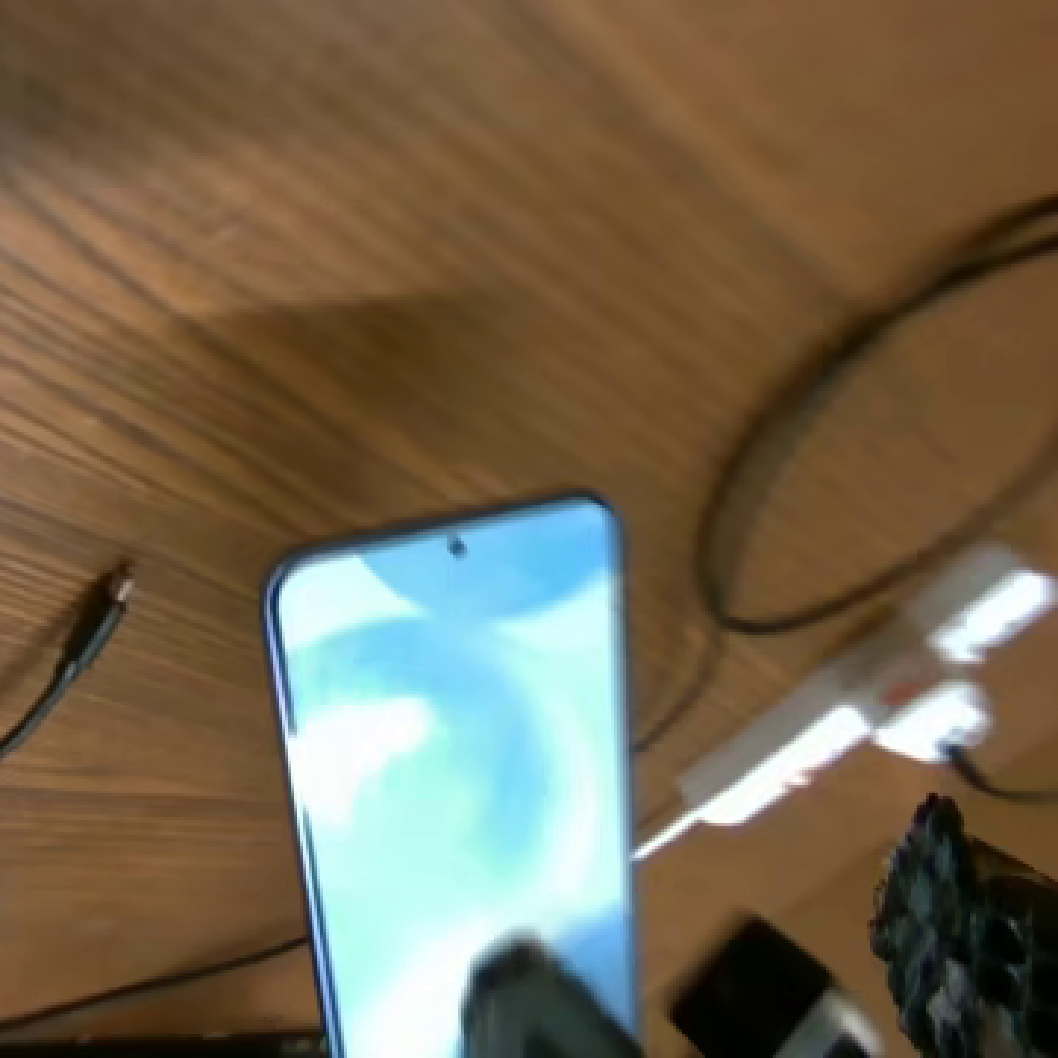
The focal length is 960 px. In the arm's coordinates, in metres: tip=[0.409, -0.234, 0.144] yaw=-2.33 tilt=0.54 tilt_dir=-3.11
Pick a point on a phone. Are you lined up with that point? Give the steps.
Phone: at (442, 621)
Spot straight below the gripper: (150, 176)
Gap right in the picture ~ 0.028 m
Gap up in the picture ~ -0.054 m
Picture right, in the arm's axes = (cos(yaw), sin(yaw)) = (cos(-2.33), sin(-2.33)) = (-0.688, -0.725)
Picture up, in the arm's axes = (-sin(yaw), cos(yaw)) = (0.725, -0.688)
Move = gap right * picture right + gap up * picture up = 0.028 * (-0.688, -0.725) + (-0.054) * (0.725, -0.688) = (-0.058, 0.017) m
Target = tip + move = (0.409, -0.234) + (-0.058, 0.017) = (0.351, -0.217) m
Distance to move = sqrt((-0.058)**2 + 0.017**2) = 0.060 m
Lined up (within 0.02 m)? 0.060 >= 0.02, so no
